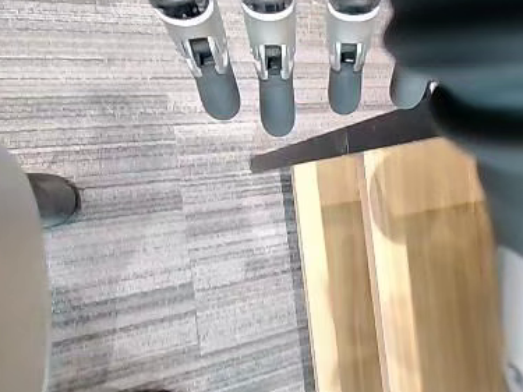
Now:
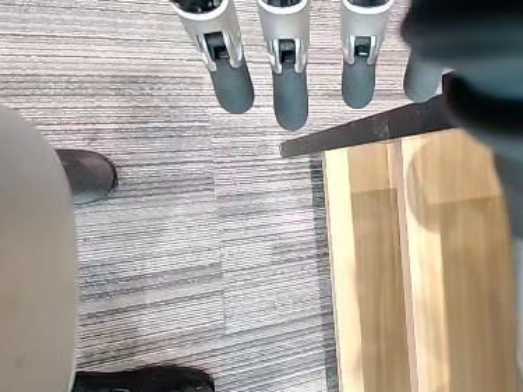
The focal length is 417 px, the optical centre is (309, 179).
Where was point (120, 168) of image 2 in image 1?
[83, 190]
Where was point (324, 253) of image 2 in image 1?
[298, 267]
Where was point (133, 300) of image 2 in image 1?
[100, 326]
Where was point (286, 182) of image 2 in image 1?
[257, 197]
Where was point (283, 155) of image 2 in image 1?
[253, 170]
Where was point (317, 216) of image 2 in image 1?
[289, 230]
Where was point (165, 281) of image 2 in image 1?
[134, 304]
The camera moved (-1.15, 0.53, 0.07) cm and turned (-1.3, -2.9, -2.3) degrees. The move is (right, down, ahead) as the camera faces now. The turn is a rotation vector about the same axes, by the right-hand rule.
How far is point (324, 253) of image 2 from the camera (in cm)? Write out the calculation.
Same point in image 1: (298, 267)
Lens distortion: small
With the camera's turn undone = (298, 267) rotated by (1.3, 2.9, 2.3) degrees = (316, 257)
Disparity in x = 316 - 324 = -8 px, too small to triangulate
Estimated depth: about 61.3 cm
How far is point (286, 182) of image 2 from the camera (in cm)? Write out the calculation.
Same point in image 1: (257, 197)
Lens distortion: small
With the camera's turn undone = (257, 197) rotated by (1.3, 2.9, 2.3) degrees = (278, 186)
Disparity in x = 278 - 286 = -8 px, too small to triangulate
Estimated depth: about 58.9 cm
